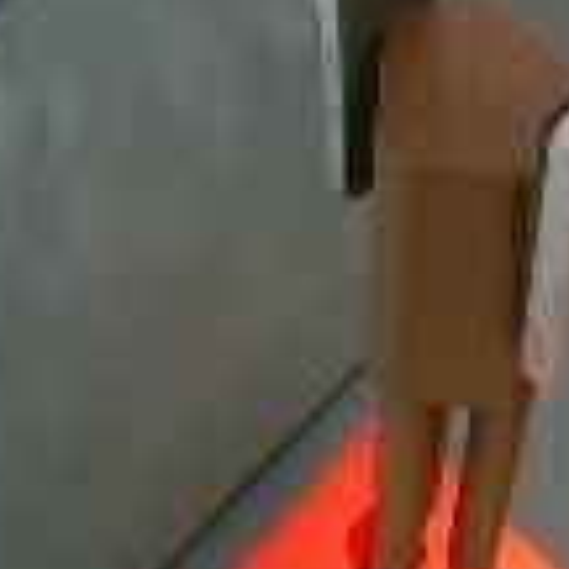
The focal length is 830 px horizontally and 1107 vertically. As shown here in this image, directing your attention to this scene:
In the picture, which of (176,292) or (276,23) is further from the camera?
(276,23)

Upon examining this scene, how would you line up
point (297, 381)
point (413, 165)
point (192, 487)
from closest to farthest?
point (413, 165), point (192, 487), point (297, 381)

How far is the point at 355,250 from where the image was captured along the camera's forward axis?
1.568 ft

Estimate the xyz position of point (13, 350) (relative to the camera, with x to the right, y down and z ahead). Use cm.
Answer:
(-12.3, 2.4, 40.0)

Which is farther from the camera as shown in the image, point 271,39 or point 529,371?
point 271,39

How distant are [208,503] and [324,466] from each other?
64 mm

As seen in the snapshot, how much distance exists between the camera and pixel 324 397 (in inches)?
18.29

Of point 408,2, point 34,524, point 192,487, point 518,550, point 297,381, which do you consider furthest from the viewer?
point 297,381

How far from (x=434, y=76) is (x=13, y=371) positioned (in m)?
0.304

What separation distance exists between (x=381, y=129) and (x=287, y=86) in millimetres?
341

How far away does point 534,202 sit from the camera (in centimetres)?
12.0

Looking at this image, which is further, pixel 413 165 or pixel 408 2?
pixel 408 2

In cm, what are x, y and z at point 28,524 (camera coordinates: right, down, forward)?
(-11.7, 8.4, 39.6)

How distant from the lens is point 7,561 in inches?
15.37

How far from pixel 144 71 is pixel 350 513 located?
0.640 feet

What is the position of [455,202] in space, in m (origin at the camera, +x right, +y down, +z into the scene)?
(0.027, -0.010, 0.128)

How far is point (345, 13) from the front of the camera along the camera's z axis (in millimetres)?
140

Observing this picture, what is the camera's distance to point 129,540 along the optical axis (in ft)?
1.359

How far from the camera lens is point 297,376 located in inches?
18.03

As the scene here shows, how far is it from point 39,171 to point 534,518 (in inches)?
10.84

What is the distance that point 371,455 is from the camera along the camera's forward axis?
388 millimetres

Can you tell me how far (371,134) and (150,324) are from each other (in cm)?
28.5

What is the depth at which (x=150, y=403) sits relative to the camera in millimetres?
424
